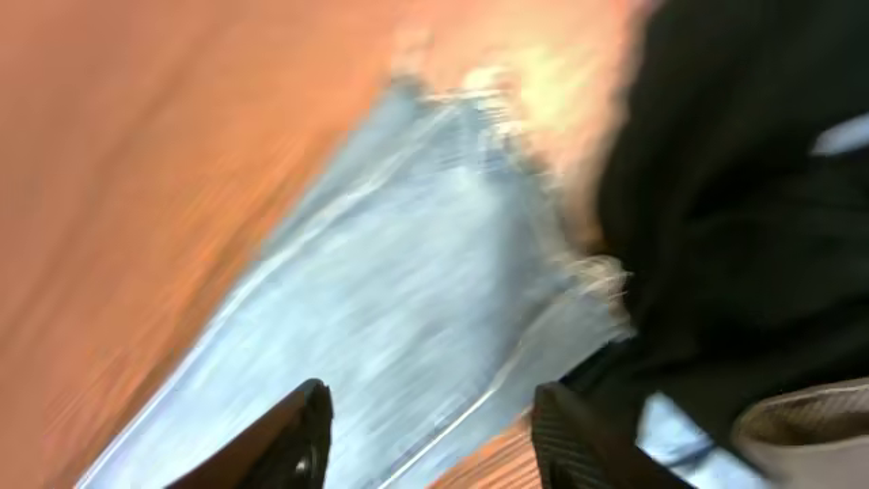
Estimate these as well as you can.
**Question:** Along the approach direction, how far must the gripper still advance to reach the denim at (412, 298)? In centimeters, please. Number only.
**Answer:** 13.0

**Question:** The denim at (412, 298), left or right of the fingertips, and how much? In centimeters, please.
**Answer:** left by 1.1

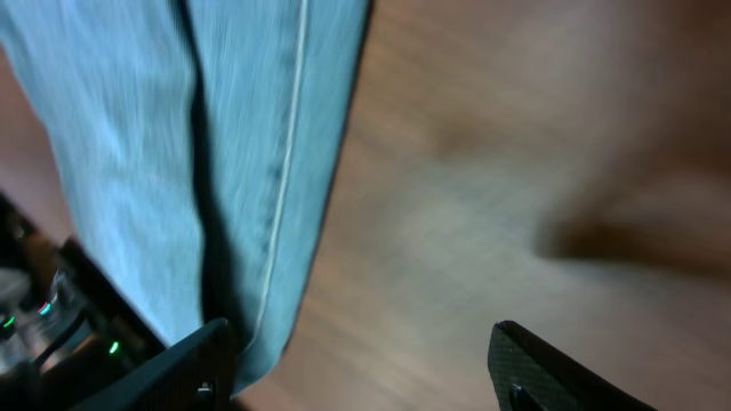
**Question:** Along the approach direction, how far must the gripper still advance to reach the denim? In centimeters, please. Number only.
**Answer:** 9.6

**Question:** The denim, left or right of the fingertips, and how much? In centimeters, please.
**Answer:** left by 7.7

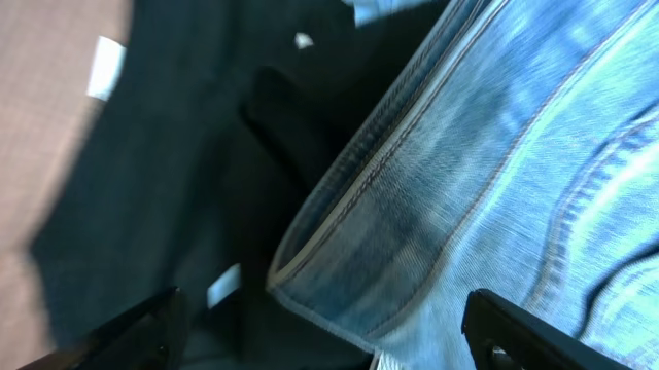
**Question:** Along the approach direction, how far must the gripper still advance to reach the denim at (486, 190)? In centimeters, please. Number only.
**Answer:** 4.4

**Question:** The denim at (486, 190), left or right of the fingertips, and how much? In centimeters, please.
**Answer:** right by 6.2

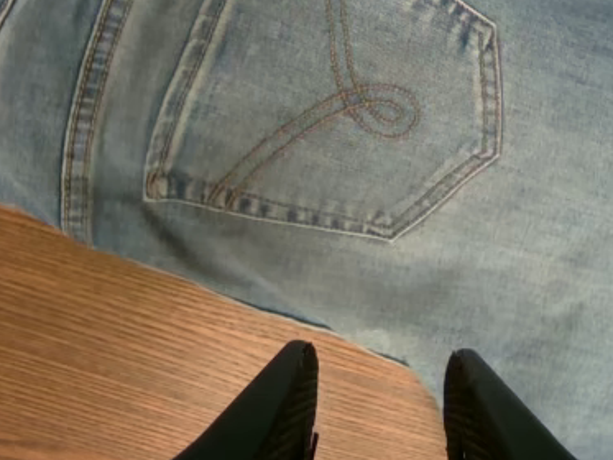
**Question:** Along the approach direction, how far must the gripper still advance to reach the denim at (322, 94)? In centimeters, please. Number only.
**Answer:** 17.4

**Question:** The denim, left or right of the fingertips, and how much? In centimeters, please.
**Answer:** left by 2.9

